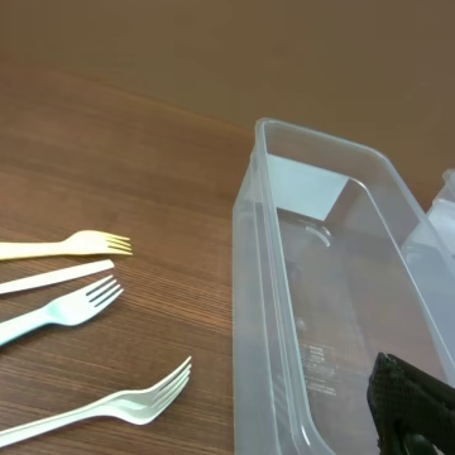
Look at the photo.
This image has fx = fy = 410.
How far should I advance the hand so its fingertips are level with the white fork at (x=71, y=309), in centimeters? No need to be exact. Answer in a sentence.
Along the gripper's pointing direction, the white fork at (x=71, y=309) lies ahead of the fingertips by 16 cm.
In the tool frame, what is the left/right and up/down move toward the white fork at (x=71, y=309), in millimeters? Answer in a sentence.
To center the white fork at (x=71, y=309) on the tool axis, the gripper moves 72 mm to the left and 104 mm down.
